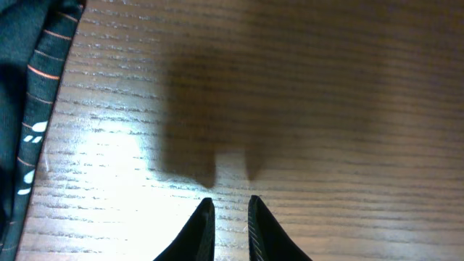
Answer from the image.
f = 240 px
<question>Does the patterned cloth at (38, 22) lie left or right of the jaws? Use a full sentence.</question>
<answer>The side of the gripper that the patterned cloth at (38, 22) is on is the left.</answer>
<question>Advance the TCP 3.6 centimetres along its approach direction: would it remain short of the patterned cloth at (38, 22)? Return a boolean.</question>
<answer>false</answer>
